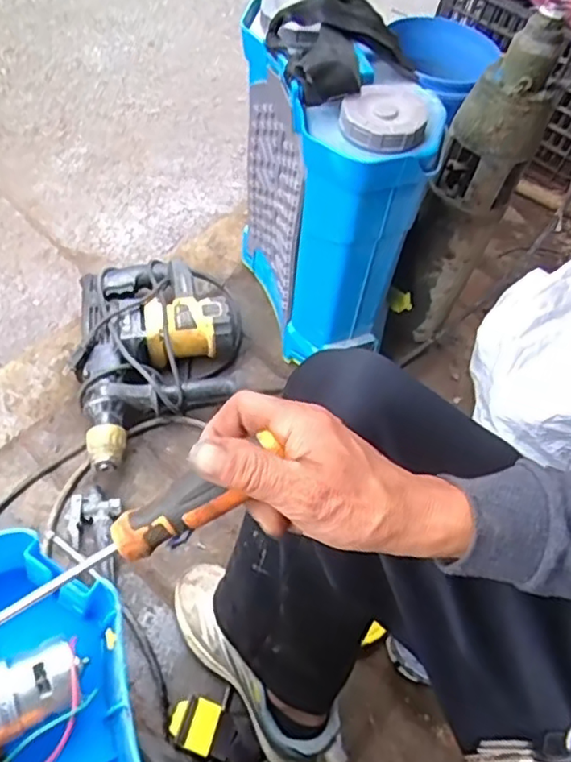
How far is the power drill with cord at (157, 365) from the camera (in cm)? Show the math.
Opposite edges: (114, 267), (114, 469)
Actual span ≈ 32.2 cm
Apparent span = 469 - 267 = 202 px
Focal length ≈ 620 px
Distance = focal length * actual span / apparent span = 620 * 32.2 / 202 = 98.8 cm
